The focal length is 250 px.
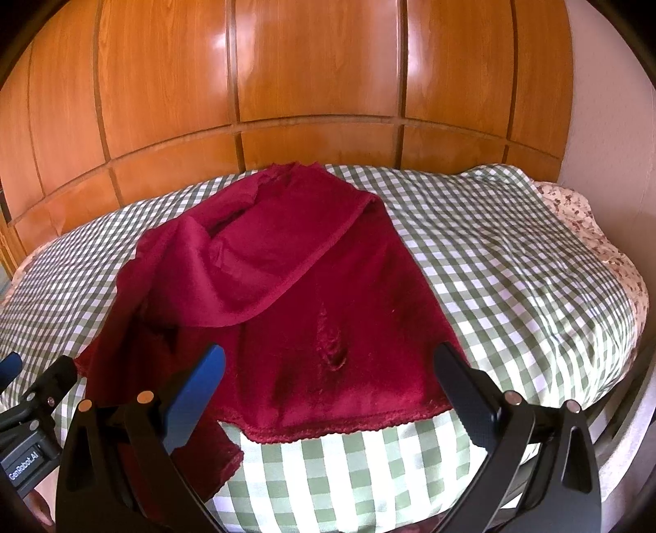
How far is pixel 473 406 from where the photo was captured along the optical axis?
2.71 inches

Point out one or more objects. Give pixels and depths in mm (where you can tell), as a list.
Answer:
- garment (311, 295): 252 mm
- checked cloth (512, 262): 302 mm
- floral sheet (582, 221)

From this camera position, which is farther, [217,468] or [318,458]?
[318,458]

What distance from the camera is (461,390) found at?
0.079m

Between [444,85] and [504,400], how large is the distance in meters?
0.684

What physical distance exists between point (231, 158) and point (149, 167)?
0.755 ft

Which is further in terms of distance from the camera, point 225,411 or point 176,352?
point 176,352

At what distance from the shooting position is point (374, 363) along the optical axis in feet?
0.635

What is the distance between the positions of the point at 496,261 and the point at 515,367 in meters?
0.177

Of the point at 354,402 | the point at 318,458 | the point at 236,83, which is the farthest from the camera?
the point at 236,83

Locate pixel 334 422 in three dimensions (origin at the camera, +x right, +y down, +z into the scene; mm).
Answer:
(7, 107, 157)

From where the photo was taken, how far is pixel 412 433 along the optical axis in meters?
0.150

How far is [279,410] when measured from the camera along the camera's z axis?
16.3cm

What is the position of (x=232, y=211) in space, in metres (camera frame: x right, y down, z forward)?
(-0.141, -0.094, 0.357)

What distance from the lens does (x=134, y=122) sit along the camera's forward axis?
0.397 meters

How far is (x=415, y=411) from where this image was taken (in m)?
0.161

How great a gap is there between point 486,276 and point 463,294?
0.061m

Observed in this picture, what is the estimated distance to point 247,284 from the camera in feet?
0.828
